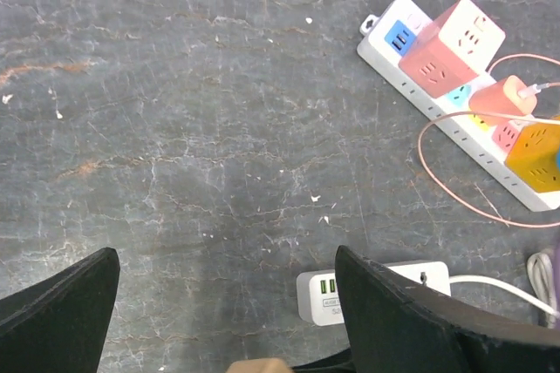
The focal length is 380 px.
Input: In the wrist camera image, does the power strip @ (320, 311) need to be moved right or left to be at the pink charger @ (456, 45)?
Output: right
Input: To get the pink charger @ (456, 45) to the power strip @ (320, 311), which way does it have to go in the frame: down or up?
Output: down
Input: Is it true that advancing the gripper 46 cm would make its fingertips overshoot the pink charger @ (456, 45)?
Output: yes
